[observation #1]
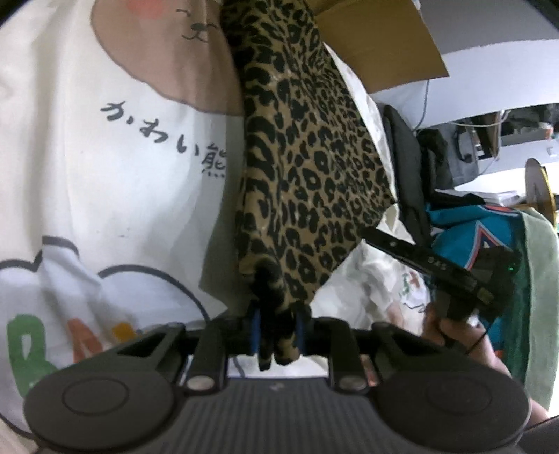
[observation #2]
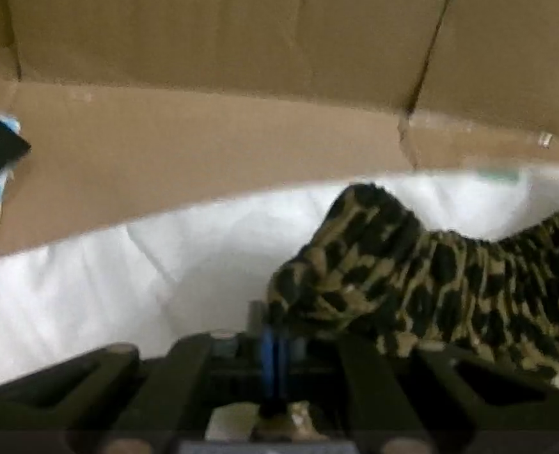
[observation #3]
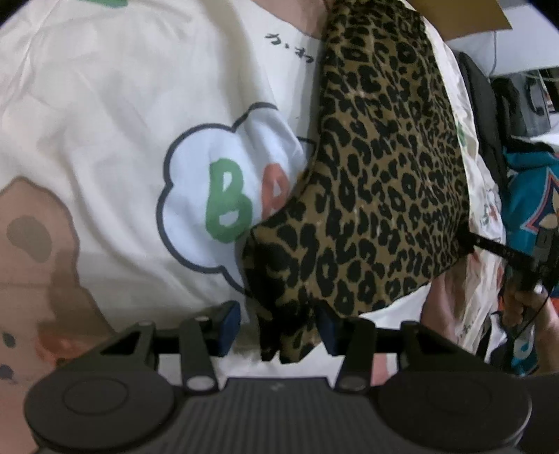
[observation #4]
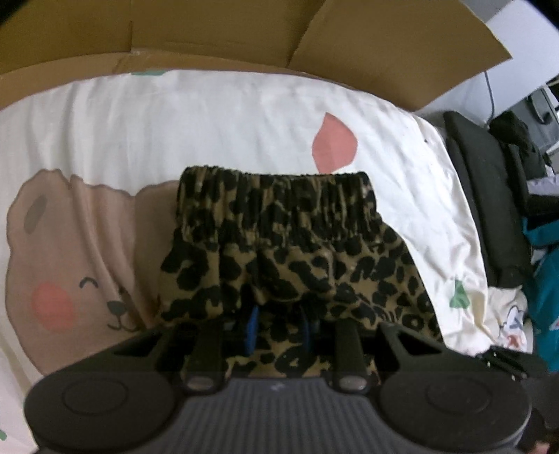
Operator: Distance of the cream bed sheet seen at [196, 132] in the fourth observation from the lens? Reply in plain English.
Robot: Measured from the camera, the cream bed sheet seen at [196, 132] in the fourth observation is 8 in away.
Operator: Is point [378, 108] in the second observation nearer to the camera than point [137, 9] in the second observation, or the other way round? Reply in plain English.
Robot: Of point [137, 9] in the second observation and point [378, 108] in the second observation, nearest the camera position is point [137, 9] in the second observation.
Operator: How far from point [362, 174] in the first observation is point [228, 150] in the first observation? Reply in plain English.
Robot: Straight-line distance, point [228, 150] in the first observation to point [362, 174] in the first observation: 9 in.
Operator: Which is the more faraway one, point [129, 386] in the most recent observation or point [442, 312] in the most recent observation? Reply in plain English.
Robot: When point [129, 386] in the most recent observation and point [442, 312] in the most recent observation are compared by camera distance, the farther is point [442, 312] in the most recent observation.
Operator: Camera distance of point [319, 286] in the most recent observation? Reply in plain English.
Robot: The range from the camera to point [319, 286] in the most recent observation is 5 in.
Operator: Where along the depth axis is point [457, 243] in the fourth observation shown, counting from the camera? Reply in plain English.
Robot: Point [457, 243] in the fourth observation shown appears at a camera distance of 10 in.
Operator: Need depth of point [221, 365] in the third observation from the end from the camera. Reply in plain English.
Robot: The scene depth at point [221, 365] in the third observation from the end is 4 in.
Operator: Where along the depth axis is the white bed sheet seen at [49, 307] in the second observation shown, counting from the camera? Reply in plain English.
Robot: Relative to the camera, the white bed sheet seen at [49, 307] in the second observation shown sits at a depth of 8 in.
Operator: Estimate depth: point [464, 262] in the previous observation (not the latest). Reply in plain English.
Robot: Along the camera's viewing axis, point [464, 262] in the previous observation (not the latest) is 14 in out.
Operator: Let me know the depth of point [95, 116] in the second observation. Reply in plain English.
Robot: Point [95, 116] in the second observation is at a depth of 12 in.
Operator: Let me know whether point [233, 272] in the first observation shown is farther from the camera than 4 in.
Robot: yes
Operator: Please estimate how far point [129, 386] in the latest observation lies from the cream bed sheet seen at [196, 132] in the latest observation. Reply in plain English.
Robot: From point [129, 386] in the latest observation to the cream bed sheet seen at [196, 132] in the latest observation it is 8 in.
